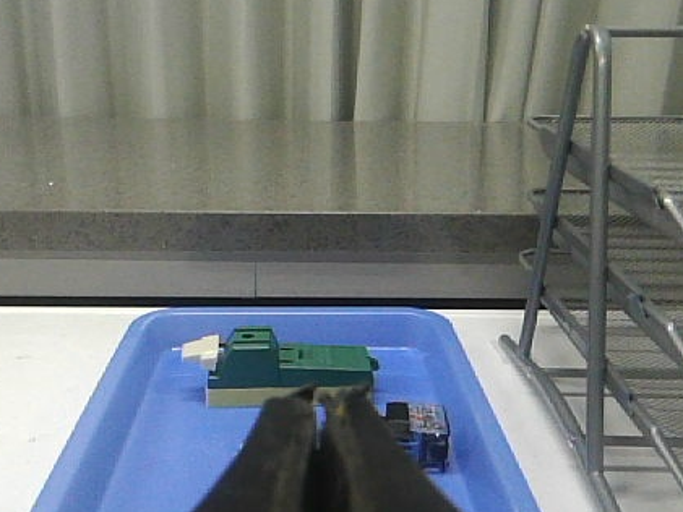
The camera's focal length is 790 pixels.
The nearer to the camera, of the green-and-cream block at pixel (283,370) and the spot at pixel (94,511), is the spot at pixel (94,511).
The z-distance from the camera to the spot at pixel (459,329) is 28 in.
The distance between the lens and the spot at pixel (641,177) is 17 in.
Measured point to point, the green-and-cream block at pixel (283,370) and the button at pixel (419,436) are 5 in apart.
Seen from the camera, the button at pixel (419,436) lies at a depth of 19 in.
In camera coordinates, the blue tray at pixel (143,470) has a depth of 19 in.
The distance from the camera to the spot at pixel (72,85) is 49 in.
